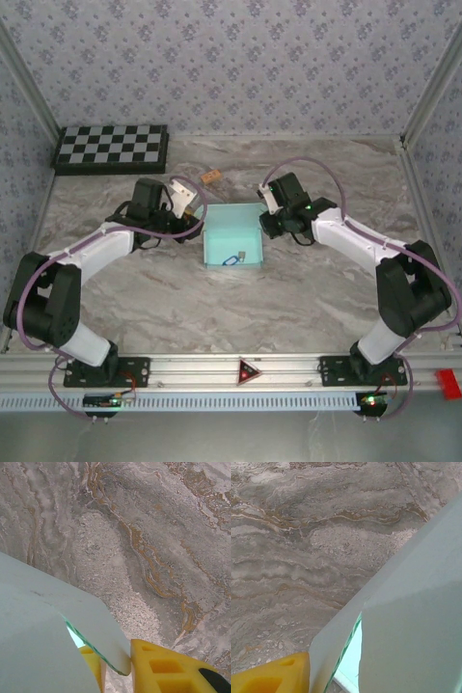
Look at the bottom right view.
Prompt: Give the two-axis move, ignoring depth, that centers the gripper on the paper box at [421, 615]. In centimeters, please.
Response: 2.1cm right and 4.1cm up

